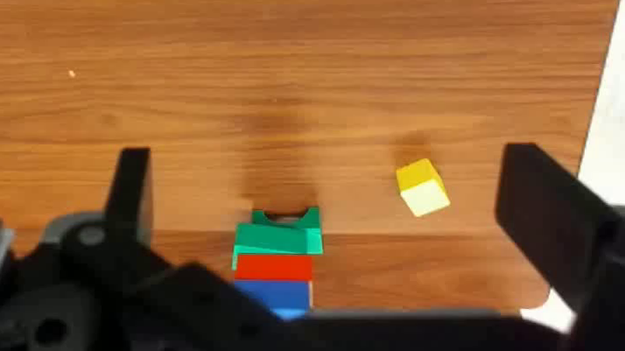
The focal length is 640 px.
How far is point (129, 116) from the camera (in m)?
0.541
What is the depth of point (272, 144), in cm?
54.2
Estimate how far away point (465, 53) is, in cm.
48.0
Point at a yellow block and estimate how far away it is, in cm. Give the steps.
Location: (424, 197)
Edge pixels: (412, 163), (430, 212)
Size in pixels = sqrt((430 - 412)^2 + (212 - 163)^2) = 52 px
Physical size: about 4.2 cm
Depth = focal length * physical size / size in pixels = 640 * 4.2 / 52 = 51.7 cm
